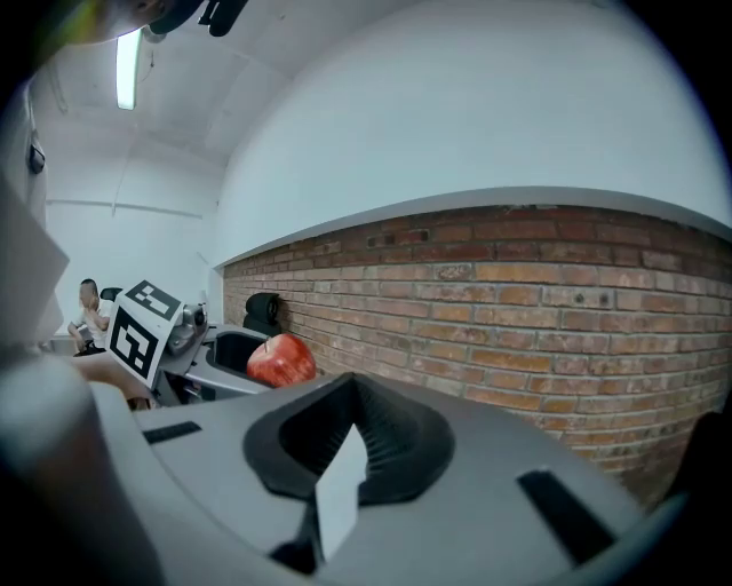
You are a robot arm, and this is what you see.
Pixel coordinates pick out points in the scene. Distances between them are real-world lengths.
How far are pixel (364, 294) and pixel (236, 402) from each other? 58.8 centimetres
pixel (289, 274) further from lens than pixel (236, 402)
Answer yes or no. yes
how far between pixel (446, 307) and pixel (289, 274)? 80.6 centimetres
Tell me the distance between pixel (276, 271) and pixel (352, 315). 65.2 centimetres
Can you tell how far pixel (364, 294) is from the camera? 63.9 centimetres
